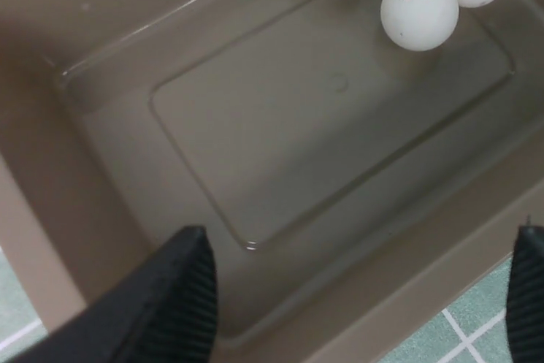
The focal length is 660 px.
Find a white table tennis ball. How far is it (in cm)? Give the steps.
Pixel: (420, 9)
Edges: (380, 11), (458, 11)
Size in the image = 458 - 380 = 78 px
Physical size: about 3.9 cm
Depth = focal length * physical size / size in the image = 660 * 3.9 / 78 = 33.0 cm
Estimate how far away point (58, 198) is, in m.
0.249
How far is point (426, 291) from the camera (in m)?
0.221
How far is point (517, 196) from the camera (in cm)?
24.0
